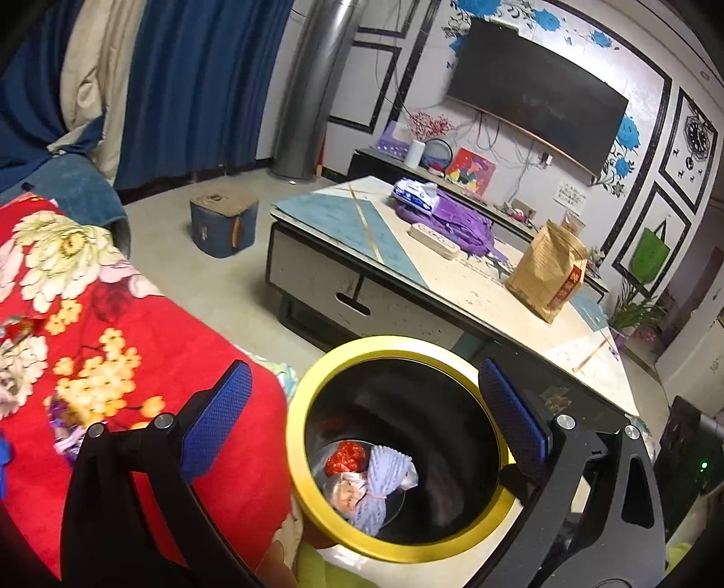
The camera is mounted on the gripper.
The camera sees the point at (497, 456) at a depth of 11 inches.
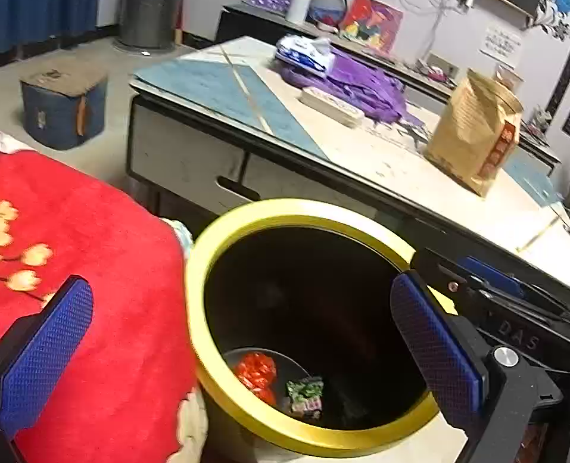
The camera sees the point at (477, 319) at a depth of 6 inches.
